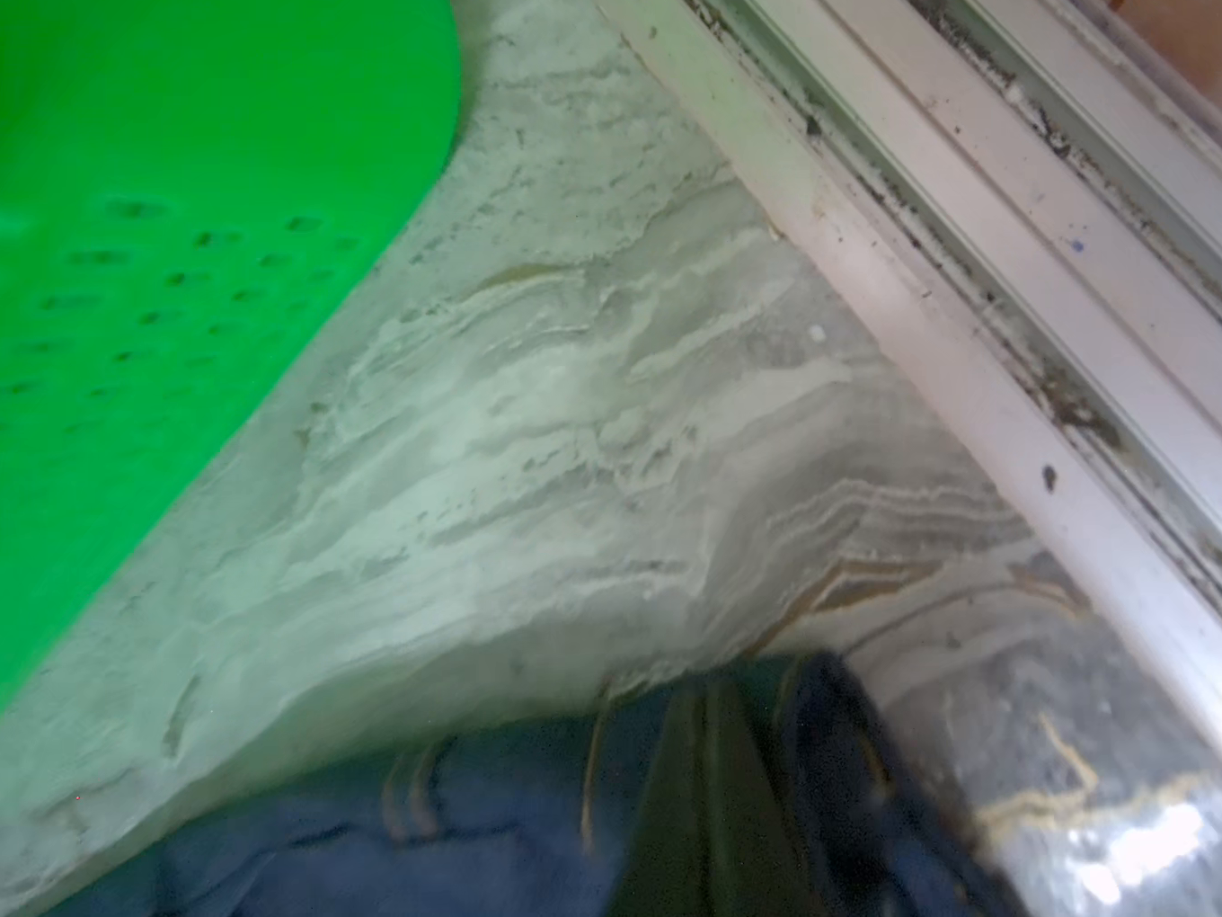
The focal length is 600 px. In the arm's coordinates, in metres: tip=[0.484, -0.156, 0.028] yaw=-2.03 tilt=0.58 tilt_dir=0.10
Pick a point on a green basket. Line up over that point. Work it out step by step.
Green basket: pixel (165, 33)
Going straight down, the gripper lands at: (713, 683)
Offset right in the picture ≈ -0.037 m
Offset up in the picture ≈ 0.082 m
Picture right, in the arm's axes = (cos(yaw), sin(yaw)) = (cos(-2.03), sin(-2.03)) = (-0.443, -0.896)
Picture up, in the arm's axes = (-sin(yaw), cos(yaw)) = (0.896, -0.443)
Move = offset right × picture right + offset up × picture up = -0.037 × (-0.443, -0.896) + 0.082 × (0.896, -0.443) = (0.090, -0.003) m
Target = tip + move = (0.484, -0.156) + (0.090, -0.003) = (0.574, -0.159) m
Distance to move = √(0.090² + (-0.003)²) = 0.090 m
Already lined up (within 0.02 m)? 0.090 ≥ 0.02, so no
